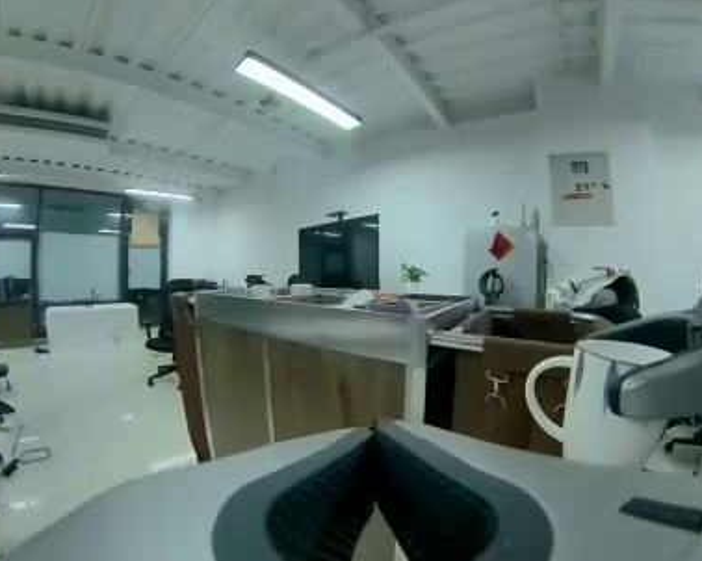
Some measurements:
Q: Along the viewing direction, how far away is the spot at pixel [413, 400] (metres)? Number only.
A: 0.41
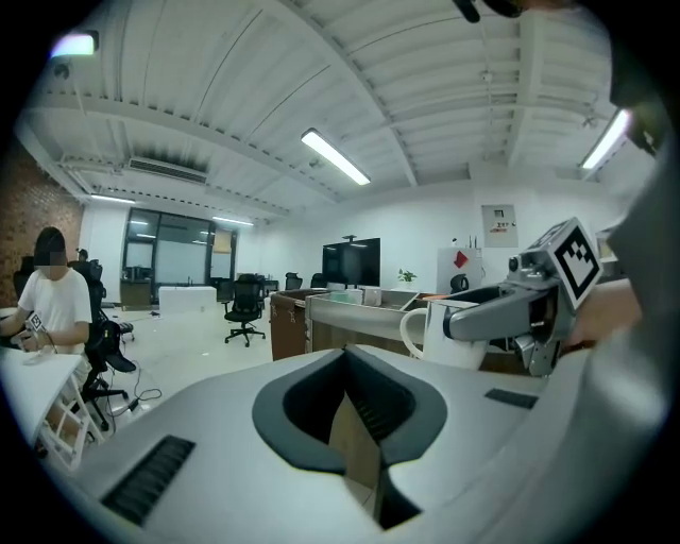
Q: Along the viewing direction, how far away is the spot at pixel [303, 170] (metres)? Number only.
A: 2.52
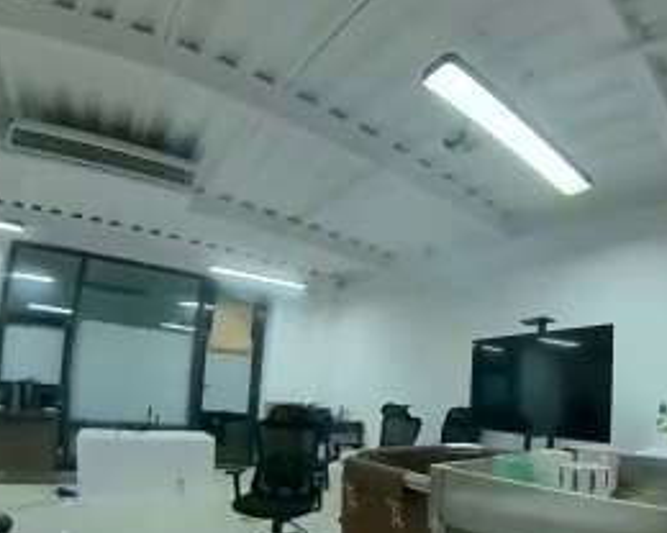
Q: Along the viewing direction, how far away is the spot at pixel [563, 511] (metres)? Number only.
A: 0.30
